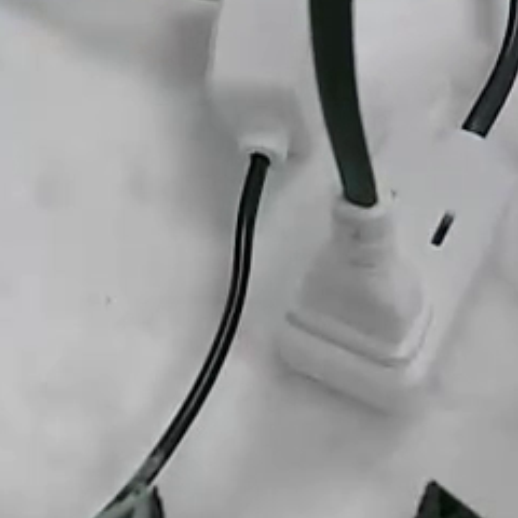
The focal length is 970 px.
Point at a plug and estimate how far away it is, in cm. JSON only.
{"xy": [376, 309], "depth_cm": 16.9}
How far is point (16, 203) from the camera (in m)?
0.228
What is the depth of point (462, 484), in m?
0.187
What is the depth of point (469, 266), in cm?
18.6
